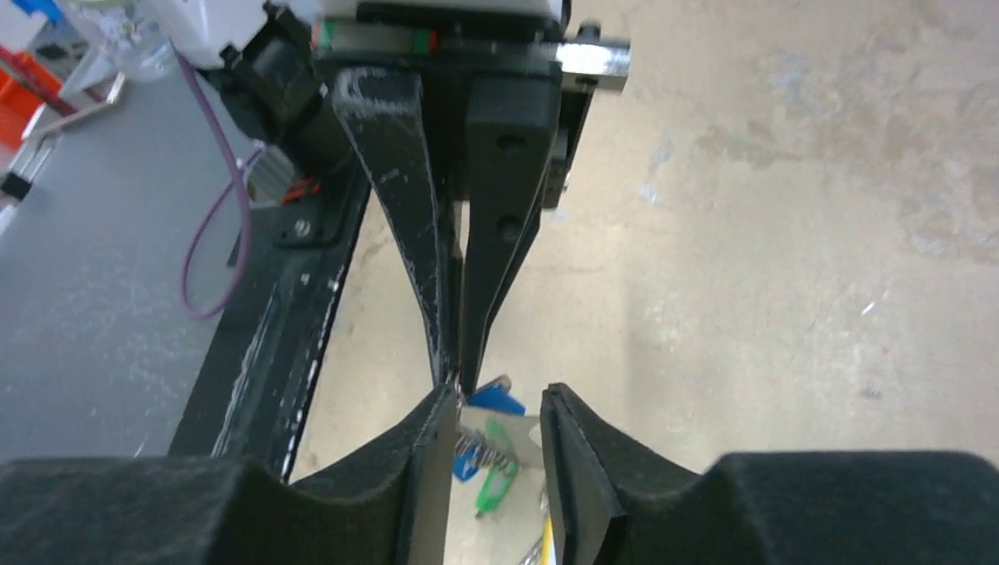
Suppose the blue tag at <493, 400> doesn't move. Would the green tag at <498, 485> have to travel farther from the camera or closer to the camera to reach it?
Closer.
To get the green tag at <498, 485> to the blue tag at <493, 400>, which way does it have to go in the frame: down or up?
Up.
